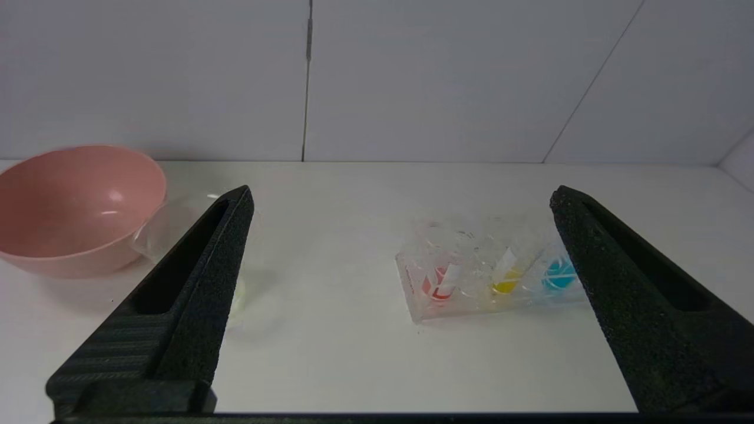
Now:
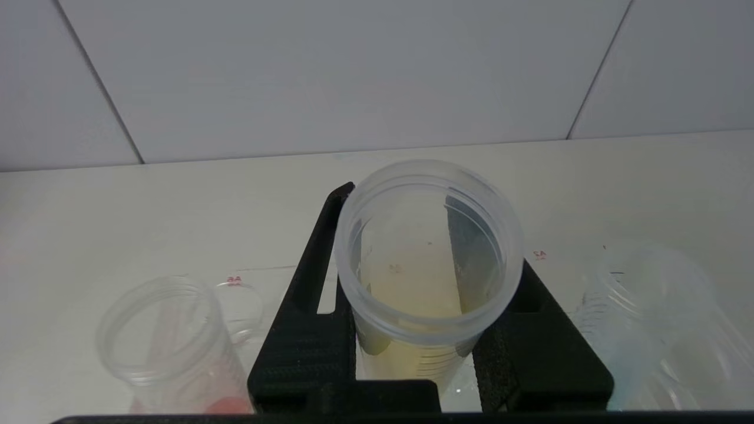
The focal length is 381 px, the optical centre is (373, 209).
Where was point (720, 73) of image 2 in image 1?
[610, 128]
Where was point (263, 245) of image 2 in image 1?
[383, 212]
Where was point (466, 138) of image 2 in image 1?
[481, 155]
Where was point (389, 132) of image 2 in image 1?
[440, 150]
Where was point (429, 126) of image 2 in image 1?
[462, 147]
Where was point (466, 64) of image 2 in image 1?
[490, 116]
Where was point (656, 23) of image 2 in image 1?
[583, 103]
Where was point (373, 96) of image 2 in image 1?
[438, 130]
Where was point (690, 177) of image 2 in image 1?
[596, 183]
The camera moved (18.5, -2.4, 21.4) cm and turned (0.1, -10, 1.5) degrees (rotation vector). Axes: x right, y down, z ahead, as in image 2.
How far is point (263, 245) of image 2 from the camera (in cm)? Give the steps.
Same point in image 1: (383, 212)
Lens distortion: small
Corrected for the turn = (383, 212) rotated by (-0.1, 10, -1.5) degrees = (451, 212)
Shift in x = 451 - 263 = 188 px
Pixels from centre = 451 - 373 = 78 px
Depth = (focal length * move right - pixels from centre * move ahead) / shift = (381 * 18.5 - 78 * 21.4) / 188 = (7048.5 - 1669.2) / 188 = 5379.3 / 188 = 28.6 cm
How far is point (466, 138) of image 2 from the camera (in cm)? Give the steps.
Same point in image 1: (481, 155)
Lens distortion: small
Corrected for the turn = (481, 155) rotated by (-0.1, 10, -1.5) degrees = (556, 148)
Shift in x = 556 - 466 = 90 px
Pixels from centre = 556 - 373 = 183 px
Depth = (focal length * move right - pixels from centre * move ahead) / shift = (381 * 18.5 - 183 * 21.4) / 90 = (7048.5 - 3916.2) / 90 = 3132.3 / 90 = 34.8 cm
